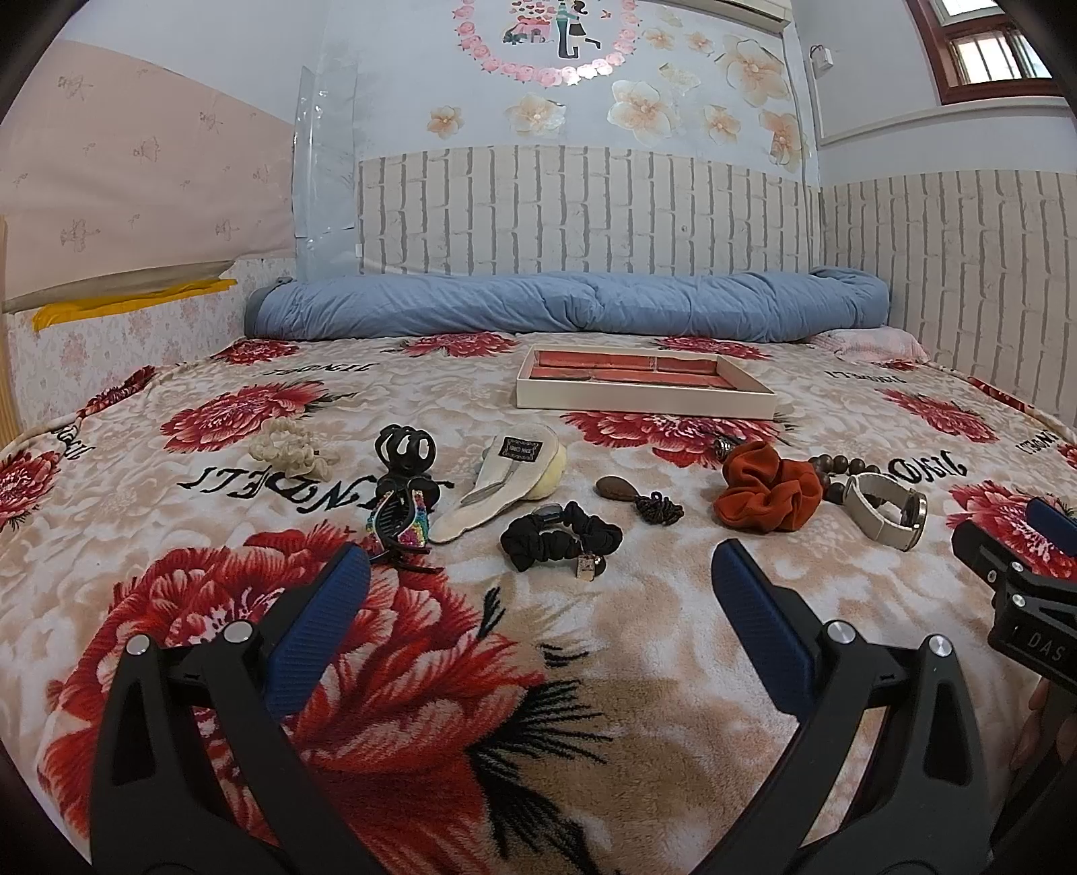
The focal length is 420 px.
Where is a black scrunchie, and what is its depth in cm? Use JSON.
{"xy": [525, 542], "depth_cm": 22.7}
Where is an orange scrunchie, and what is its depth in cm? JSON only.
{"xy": [772, 493], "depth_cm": 24.0}
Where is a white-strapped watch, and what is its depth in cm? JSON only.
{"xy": [861, 487], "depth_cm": 26.6}
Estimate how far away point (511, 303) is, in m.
1.008
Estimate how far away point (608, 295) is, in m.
1.027
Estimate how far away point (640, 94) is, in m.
1.136
